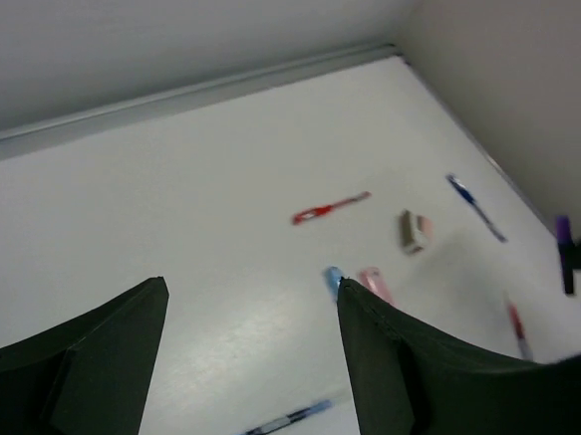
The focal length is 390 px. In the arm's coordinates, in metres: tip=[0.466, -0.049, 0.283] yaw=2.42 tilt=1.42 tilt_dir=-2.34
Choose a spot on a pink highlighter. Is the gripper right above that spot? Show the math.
Pink highlighter: at (372, 279)
Where the gripper would land: (167, 399)
Gap right in the image ≈ 0.249 m
Gap up in the image ≈ 0.162 m
Image right, in the arm's axes = (cos(yaw), sin(yaw)) = (cos(2.42), sin(2.42)) = (-0.751, 0.661)
Image up, in the arm's axes = (-sin(yaw), cos(yaw)) = (-0.661, -0.751)
Move = gap right × image right + gap up × image up = 0.249 × (-0.751, 0.661) + 0.162 × (-0.661, -0.751) = (-0.294, 0.043) m
Target = tip + move = (0.466, -0.049) + (-0.294, 0.043) = (0.172, -0.006) m
Length of the move = √((-0.294)² + 0.043²) = 0.297 m
Lined up (within 0.02 m)? 0.297 ≥ 0.02, so no
